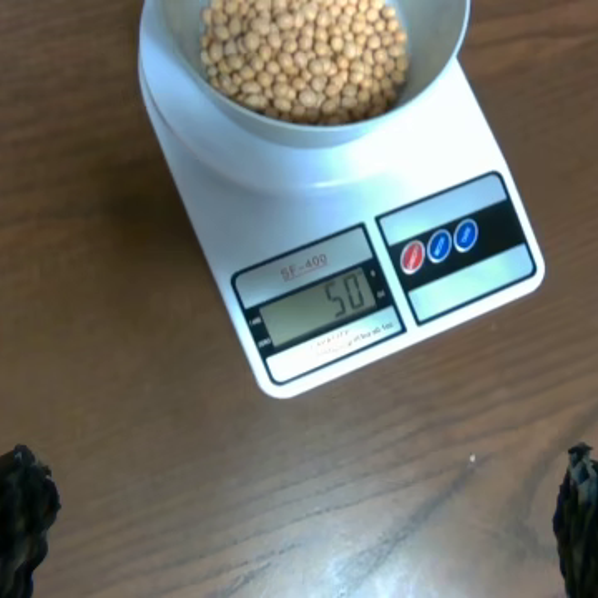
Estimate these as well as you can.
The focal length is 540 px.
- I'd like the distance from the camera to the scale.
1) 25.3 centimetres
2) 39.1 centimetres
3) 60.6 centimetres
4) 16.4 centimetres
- 1
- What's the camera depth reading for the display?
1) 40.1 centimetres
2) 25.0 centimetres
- 2
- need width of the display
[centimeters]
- 1.8 centimetres.
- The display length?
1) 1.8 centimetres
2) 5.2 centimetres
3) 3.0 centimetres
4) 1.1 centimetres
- 2
